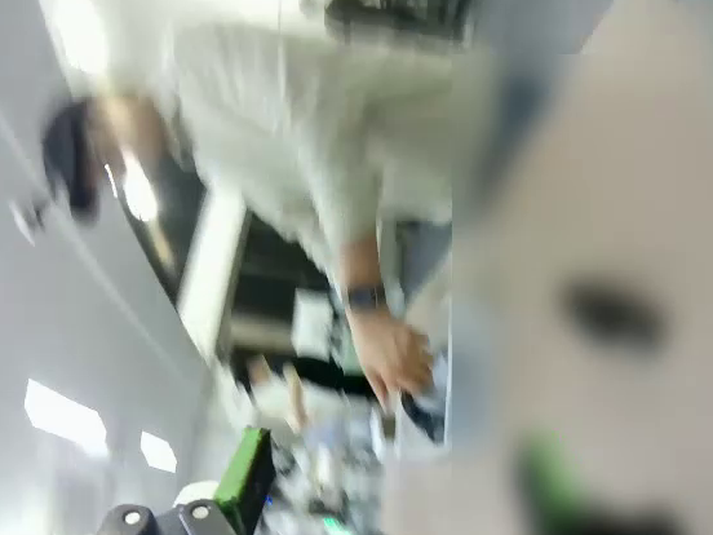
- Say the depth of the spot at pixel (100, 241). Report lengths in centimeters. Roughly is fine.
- 290 cm or so.
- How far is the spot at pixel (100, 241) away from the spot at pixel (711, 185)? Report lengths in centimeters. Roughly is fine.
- I get 332 cm.
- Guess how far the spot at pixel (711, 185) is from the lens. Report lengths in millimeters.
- Somewhere near 269 mm.
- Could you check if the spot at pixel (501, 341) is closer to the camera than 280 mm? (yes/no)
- no
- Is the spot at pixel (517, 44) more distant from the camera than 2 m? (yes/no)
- yes
